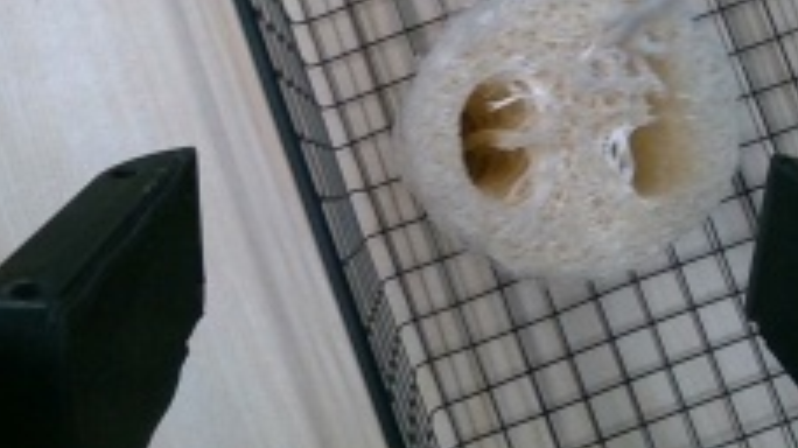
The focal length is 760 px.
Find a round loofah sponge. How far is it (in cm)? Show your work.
Location: (565, 134)
Edge pixels: (432, 214), (713, 37)
Size in pixels = √((713 - 432)² + (214 - 37)²) = 332 px
Physical size ≈ 6.1 cm
Distance = focal length · physical size / size in pixels = 760 · 6.1 / 332 = 14.0 cm
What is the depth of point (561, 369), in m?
0.22
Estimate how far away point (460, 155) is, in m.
0.14
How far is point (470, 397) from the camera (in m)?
0.22
